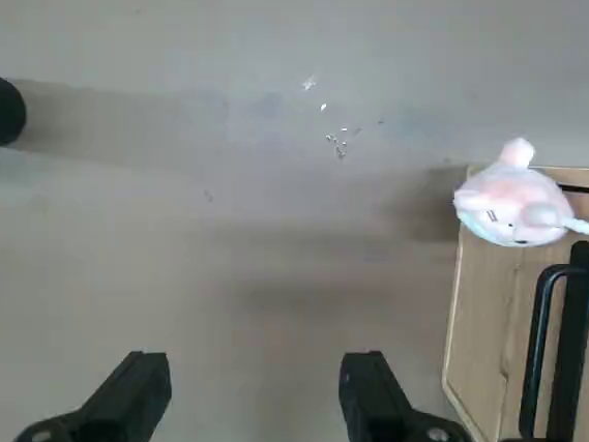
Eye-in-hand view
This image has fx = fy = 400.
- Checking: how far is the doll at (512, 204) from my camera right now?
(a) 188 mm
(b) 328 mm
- b
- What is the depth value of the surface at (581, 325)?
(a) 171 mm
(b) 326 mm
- b
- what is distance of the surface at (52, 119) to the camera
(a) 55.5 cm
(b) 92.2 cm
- a
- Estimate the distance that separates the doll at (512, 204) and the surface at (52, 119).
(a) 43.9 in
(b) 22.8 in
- b
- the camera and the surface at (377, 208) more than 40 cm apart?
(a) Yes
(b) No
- a
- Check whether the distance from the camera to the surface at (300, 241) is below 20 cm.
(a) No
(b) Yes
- a
